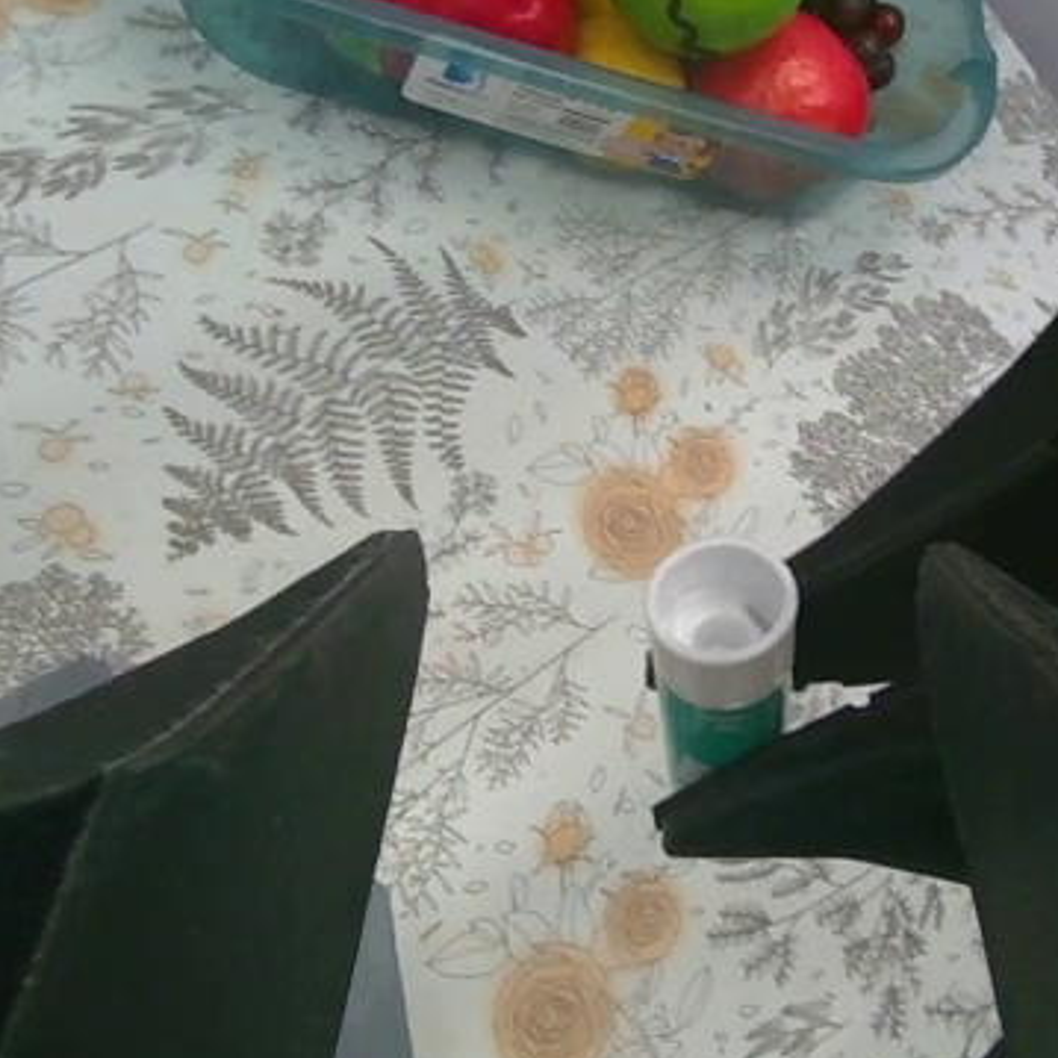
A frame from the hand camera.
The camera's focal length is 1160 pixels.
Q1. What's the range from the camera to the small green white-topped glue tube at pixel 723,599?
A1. Close to 15.7 cm.

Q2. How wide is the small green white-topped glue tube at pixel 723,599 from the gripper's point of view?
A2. I'd say 1.8 cm.

